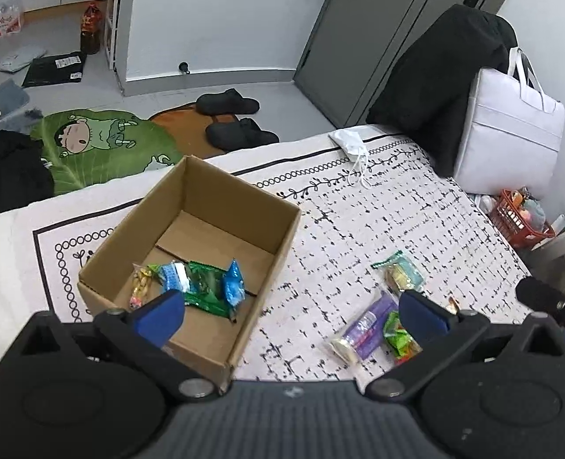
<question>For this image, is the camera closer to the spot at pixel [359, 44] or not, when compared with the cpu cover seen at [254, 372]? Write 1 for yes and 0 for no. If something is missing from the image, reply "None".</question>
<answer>None</answer>
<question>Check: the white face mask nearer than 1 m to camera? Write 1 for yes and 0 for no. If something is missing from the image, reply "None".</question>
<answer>1</answer>
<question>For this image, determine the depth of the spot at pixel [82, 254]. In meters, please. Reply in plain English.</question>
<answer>Seen from the camera, the spot at pixel [82, 254] lies at a depth of 0.346 m.</answer>
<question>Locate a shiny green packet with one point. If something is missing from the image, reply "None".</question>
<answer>[204, 283]</answer>
